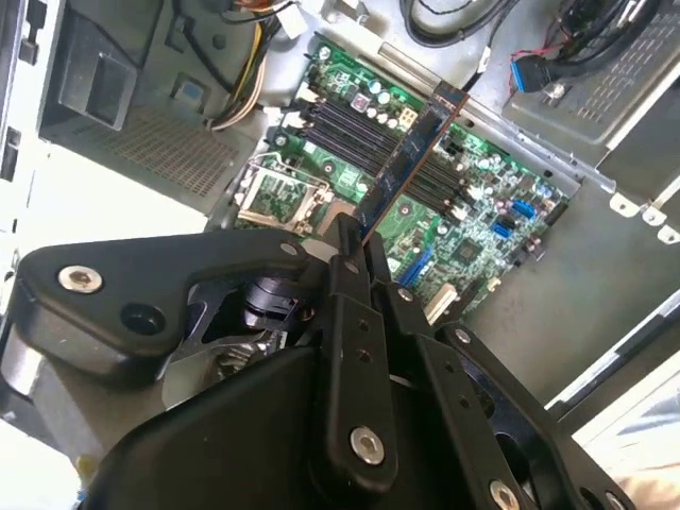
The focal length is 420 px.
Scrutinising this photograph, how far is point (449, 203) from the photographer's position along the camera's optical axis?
350 millimetres

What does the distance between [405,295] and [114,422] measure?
83 mm

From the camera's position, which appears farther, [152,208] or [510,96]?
[510,96]

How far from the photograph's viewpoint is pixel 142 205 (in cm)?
20.5

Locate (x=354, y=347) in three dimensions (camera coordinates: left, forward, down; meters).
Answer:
(-0.003, 0.083, 0.018)

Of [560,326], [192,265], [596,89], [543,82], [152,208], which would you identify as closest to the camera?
[192,265]

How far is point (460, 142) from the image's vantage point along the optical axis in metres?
0.333

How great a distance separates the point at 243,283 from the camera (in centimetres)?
10.2

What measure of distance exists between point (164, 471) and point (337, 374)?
0.102 ft

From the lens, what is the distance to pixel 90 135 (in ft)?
0.704

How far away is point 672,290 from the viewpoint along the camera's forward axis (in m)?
0.250

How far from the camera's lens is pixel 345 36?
30.3cm

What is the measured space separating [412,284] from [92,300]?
0.347m

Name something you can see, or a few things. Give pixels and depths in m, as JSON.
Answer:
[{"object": "ram", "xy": [410, 159], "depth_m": 0.142}, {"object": "green motherboard", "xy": [469, 214], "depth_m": 0.362}]

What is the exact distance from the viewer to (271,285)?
0.108 m

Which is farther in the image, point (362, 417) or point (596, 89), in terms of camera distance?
point (596, 89)

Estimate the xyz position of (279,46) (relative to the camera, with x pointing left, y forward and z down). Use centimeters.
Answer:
(4.4, 30.9, -15.4)

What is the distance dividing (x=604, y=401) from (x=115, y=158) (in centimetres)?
30.9
